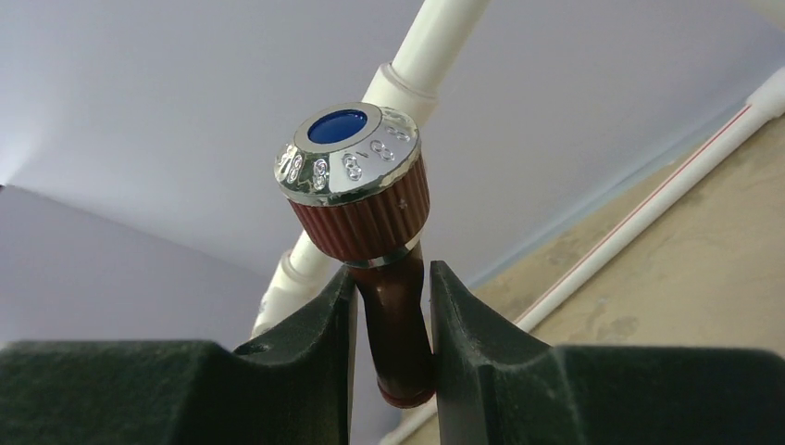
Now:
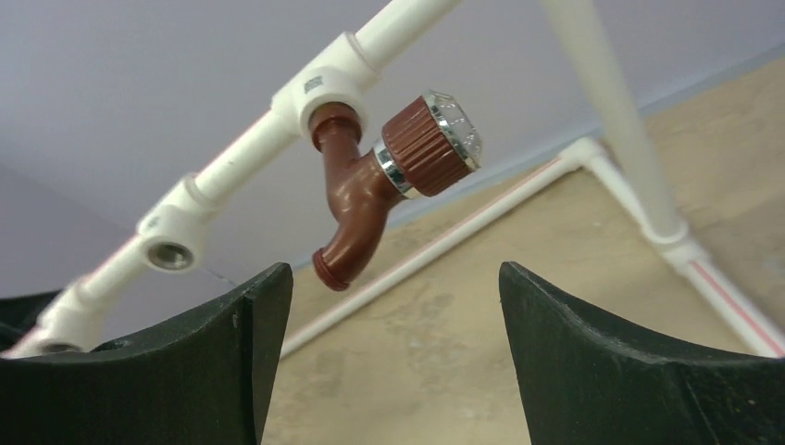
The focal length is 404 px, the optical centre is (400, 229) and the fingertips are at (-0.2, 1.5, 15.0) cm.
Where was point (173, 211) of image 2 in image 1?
[277, 294]
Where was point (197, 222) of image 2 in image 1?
[299, 300]
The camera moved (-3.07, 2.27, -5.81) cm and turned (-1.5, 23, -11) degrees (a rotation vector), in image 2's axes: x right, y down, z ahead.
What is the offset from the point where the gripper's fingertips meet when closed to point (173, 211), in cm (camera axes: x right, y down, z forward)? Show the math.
Match in image 1: (277, 294)
Lens distortion: small
Corrected for the turn = (277, 294) rotated by (1.5, -23, 11) degrees = (51, 249)
Parallax in x = 51 - 173 = -122 px
Pixels from centre = 51 - 400 = -349 px
Depth = (focal length · move right - pixels from centre · move ahead) / parallax = (404 · (-3.07) - (-349) · (-5.81)) / (-122) = (-1240.28 - 2027.69) / (-122) = -3267.97 / (-122) = 26.8 cm
Right of the camera = (x - centre x) · depth / focal length = (173 - 400) · 26.8 / 404 = -15.1 cm
Down from the camera = (y - centre y) · depth / focal length = (211 - 229) · 26.8 / 404 = -1.2 cm
From the fingertips = (right, down, depth) - fingertips = (-15.1, -1.2, 26.8) - (-0.2, 1.5, 15.0) = (-14.9, -2.7, 11.8) cm
Would the fingertips close on that exact spot? no
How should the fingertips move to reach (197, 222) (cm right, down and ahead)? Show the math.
Match in image 1: (299, 300)
Lens distortion: small
Corrected for the turn = (299, 300) rotated by (1.5, -23, 11) degrees = (82, 261)
Parallax in x = 82 - 197 = -115 px
Pixels from centre = 82 - 400 = -318 px
Depth = (focal length · move right - pixels from centre · move ahead) / parallax = (404 · (-3.07) - (-318) · (-5.81)) / (-115) = (-1240.28 - 1847.58) / (-115) = -3087.86 / (-115) = 26.9 cm
Right of the camera = (x - centre x) · depth / focal length = (197 - 400) · 26.9 / 404 = -13.5 cm
Down from the camera = (y - centre y) · depth / focal length = (222 - 229) · 26.9 / 404 = -0.5 cm
From the fingertips = (right, down, depth) - fingertips = (-13.5, -0.5, 26.9) - (-0.2, 1.5, 15.0) = (-13.3, -2.0, 11.9) cm
Would the fingertips close on that exact spot? no
